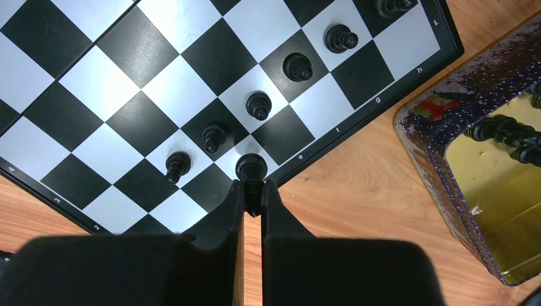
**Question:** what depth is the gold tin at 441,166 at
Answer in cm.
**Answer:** 17.1 centimeters

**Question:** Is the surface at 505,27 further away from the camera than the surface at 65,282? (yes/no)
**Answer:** Yes

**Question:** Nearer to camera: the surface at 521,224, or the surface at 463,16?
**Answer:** The surface at 463,16

